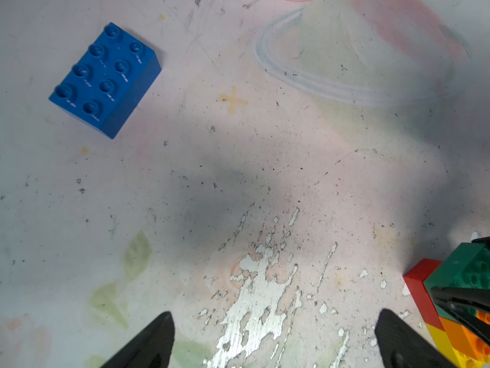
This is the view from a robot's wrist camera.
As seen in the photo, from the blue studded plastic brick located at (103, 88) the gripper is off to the right.
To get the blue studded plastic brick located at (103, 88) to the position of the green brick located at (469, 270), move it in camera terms 272 mm to the right, 123 mm down and 34 mm forward.
